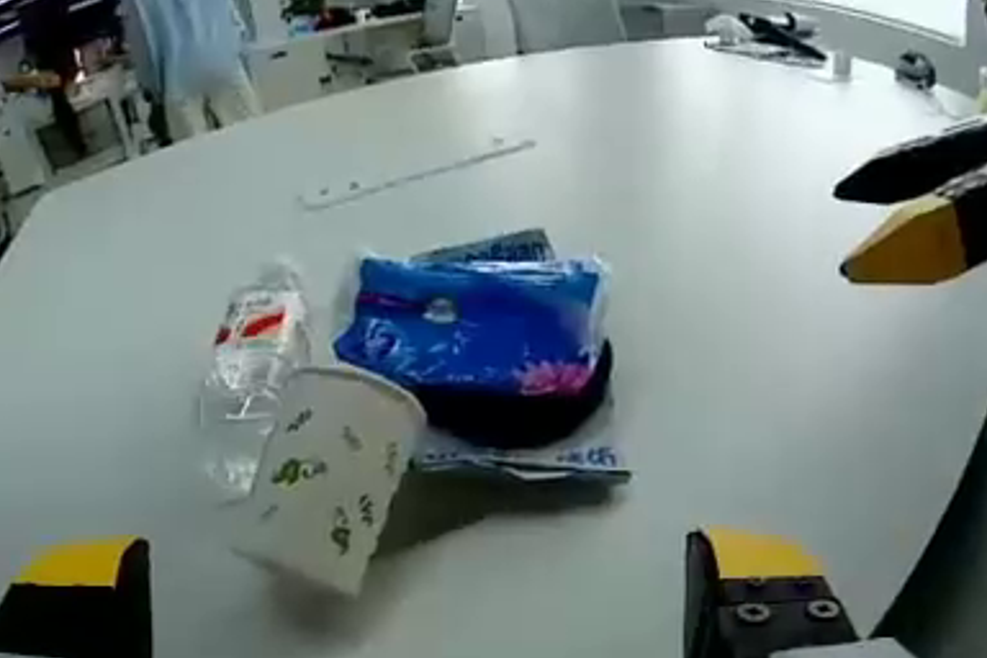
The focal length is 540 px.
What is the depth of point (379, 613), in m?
0.199
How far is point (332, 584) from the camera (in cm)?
17.6
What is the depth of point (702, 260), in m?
0.379
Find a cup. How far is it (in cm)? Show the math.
Location: (340, 443)
Opposite edges: (265, 449), (392, 499)
Size in the image = √((392 − 265)² + (499 − 449)²) = 136 px
Real size ≈ 5.3 cm
Depth = focal length × real size / size in the image = 540 × 5.3 / 136 = 21.0 cm
